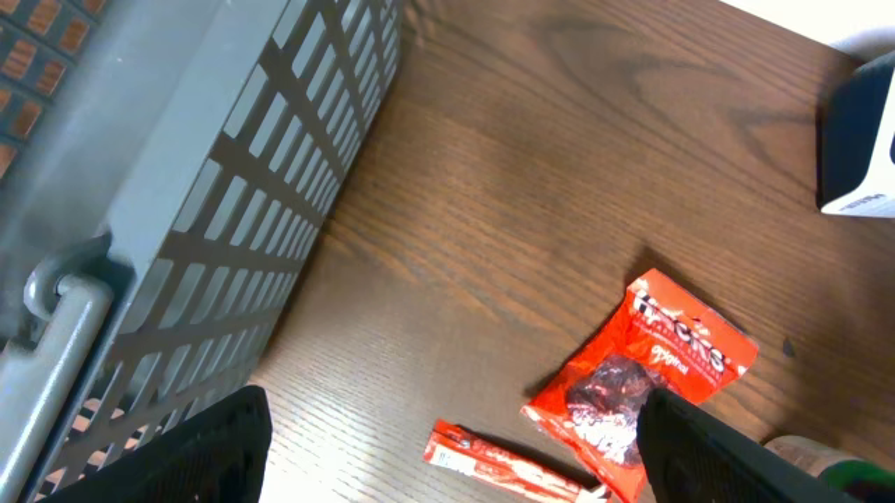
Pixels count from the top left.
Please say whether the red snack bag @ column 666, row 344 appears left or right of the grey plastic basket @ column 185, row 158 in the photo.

right

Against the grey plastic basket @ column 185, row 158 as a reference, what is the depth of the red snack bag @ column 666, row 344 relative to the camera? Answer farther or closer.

farther

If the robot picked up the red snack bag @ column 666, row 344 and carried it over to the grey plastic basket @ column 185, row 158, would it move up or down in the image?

up

